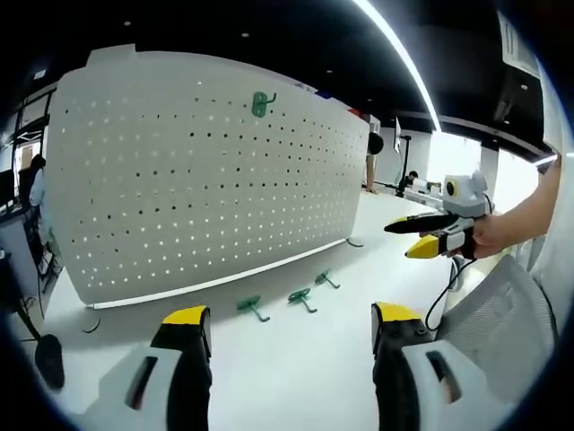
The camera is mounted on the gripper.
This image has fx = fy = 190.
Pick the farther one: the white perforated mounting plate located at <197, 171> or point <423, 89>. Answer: I'd go with point <423, 89>.
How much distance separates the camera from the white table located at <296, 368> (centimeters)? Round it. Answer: Somewhere near 18 cm.
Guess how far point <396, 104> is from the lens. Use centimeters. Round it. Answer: Roughly 341 cm.
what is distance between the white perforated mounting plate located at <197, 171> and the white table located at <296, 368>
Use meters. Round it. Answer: It's about 0.30 m.
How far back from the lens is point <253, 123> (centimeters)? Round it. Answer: Maybe 27 cm.
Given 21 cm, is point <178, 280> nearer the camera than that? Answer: nope
